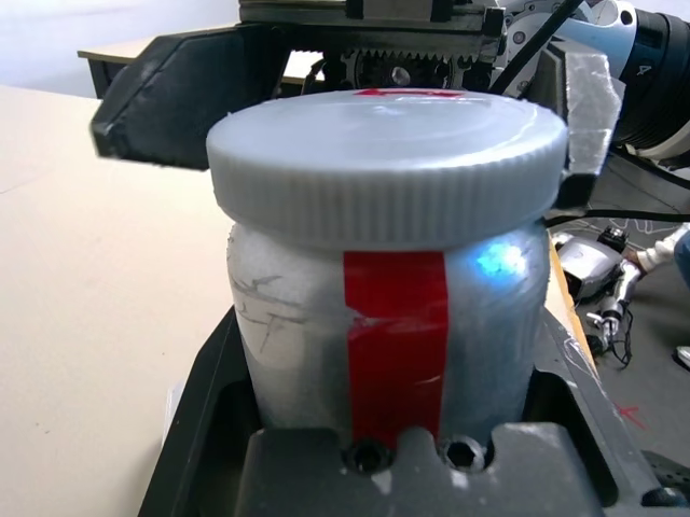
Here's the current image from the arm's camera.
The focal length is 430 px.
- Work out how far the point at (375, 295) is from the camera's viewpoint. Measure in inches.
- It's roughly 2.4 inches from the lens.
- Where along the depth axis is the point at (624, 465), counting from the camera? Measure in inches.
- Approximately 2.5 inches.
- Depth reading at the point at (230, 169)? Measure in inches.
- The camera is 2.4 inches from the point at (230, 169).
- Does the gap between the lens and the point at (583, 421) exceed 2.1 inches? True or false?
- true
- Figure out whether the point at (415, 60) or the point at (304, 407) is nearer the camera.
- The point at (304, 407) is in front.
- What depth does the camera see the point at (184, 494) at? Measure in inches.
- Somewhere near 2.5 inches.
